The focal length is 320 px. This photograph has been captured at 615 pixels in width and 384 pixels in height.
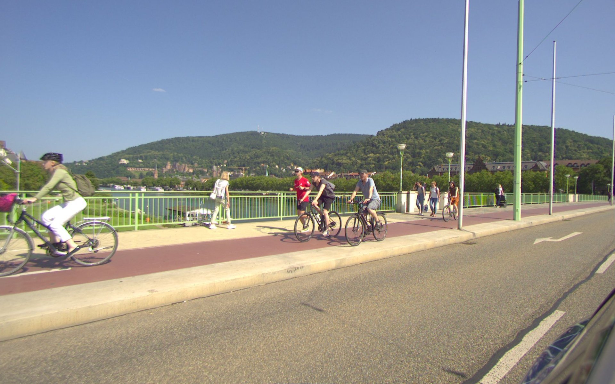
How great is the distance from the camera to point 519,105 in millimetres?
14782

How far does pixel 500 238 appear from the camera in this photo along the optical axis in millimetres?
10110

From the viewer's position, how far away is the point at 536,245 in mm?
8987

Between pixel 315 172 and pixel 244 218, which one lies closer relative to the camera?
pixel 315 172

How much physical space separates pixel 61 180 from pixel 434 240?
325 inches

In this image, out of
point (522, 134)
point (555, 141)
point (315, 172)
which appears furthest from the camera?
point (555, 141)

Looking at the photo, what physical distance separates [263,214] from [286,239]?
3.45 meters

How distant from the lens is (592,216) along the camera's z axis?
19762mm

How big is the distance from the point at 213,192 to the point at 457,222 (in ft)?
30.7

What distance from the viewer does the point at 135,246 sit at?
6.65 metres

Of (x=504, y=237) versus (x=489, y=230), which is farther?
(x=489, y=230)

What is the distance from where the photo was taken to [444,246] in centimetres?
873

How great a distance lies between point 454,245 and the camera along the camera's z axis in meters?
8.85

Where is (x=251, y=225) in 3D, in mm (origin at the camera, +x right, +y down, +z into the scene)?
(-1665, 1147, 10262)

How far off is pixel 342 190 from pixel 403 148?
16.1ft

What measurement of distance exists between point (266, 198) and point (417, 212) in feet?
28.4

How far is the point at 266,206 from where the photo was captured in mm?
11489

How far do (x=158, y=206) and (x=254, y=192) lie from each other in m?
3.17

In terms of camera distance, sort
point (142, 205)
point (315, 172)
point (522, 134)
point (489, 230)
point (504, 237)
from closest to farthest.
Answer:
point (315, 172) → point (142, 205) → point (504, 237) → point (489, 230) → point (522, 134)

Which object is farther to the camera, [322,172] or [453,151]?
[453,151]

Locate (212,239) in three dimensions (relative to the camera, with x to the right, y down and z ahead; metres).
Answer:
(-2.18, 1.18, 7.61)

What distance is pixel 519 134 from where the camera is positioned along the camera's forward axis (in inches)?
582

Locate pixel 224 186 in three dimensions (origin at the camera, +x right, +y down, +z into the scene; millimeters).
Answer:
(-2325, -53, 9382)
